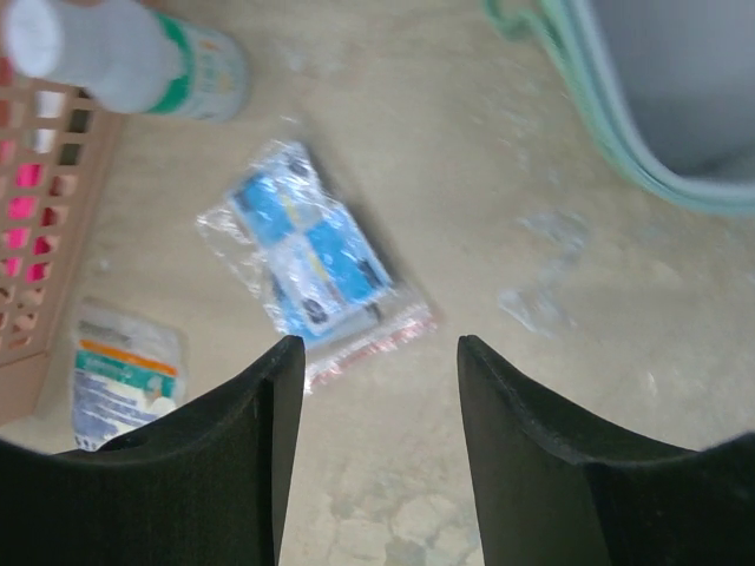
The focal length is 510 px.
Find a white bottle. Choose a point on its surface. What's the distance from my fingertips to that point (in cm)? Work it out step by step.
Where the fingertips would meet: pixel (380, 344), depth ≈ 15.0 cm
White bottle: pixel (156, 65), depth ≈ 21.2 cm
Forward = object depth - fingertip depth = 21.2 - 15.0 = 6.2 cm
Right of the fingertips ≈ -9.4 cm
Down from the fingertips ≈ -10.9 cm
Straight-line distance = √(forward² + right² + down²) = √(6.2² + (-9.4)² + (-10.9)²) = 15.7 cm
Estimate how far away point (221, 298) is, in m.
0.303
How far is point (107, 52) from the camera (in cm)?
19.5
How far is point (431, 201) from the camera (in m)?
0.247
